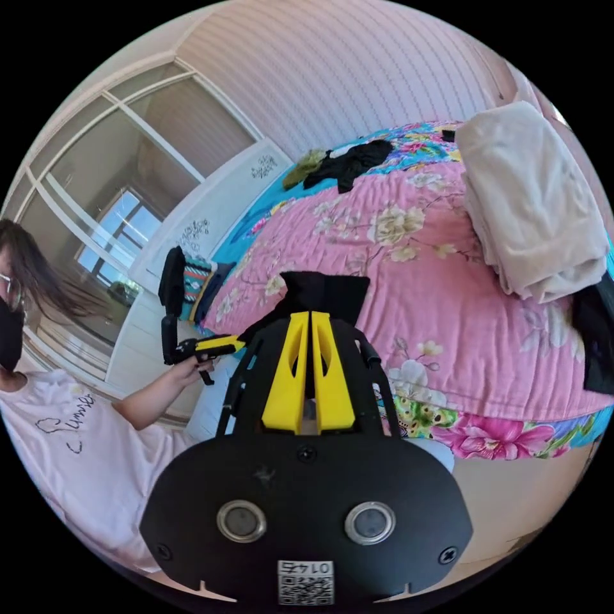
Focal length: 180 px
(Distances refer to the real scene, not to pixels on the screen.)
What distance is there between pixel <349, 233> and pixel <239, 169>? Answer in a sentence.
My estimate is 5.5 ft.
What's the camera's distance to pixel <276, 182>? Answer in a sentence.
That's 5.5 ft.
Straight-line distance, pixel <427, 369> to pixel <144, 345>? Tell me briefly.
Straight line: 6.4 ft.
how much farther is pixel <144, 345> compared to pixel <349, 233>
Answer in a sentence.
Pixel <144, 345> is 2.1 ft farther back.
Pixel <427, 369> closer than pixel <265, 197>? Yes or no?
yes
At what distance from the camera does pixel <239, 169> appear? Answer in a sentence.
Pixel <239, 169> sits about 4.8 ft away.
